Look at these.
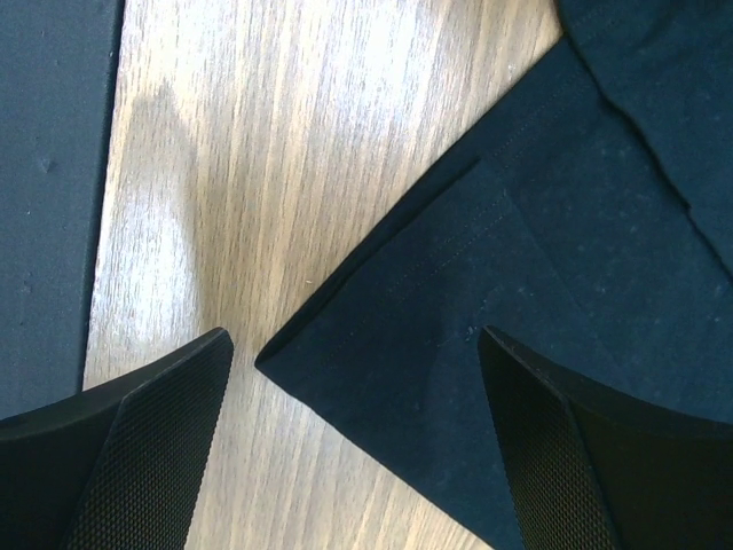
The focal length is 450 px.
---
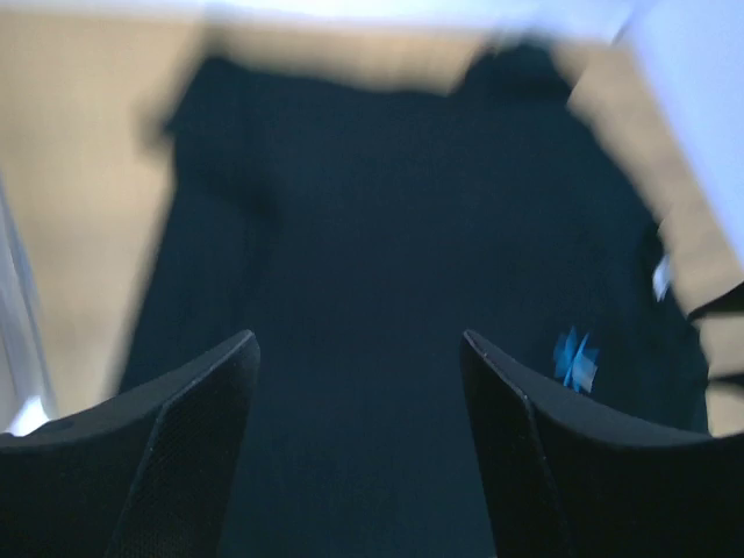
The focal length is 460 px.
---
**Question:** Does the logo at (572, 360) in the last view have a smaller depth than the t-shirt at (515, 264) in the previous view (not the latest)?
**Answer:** no

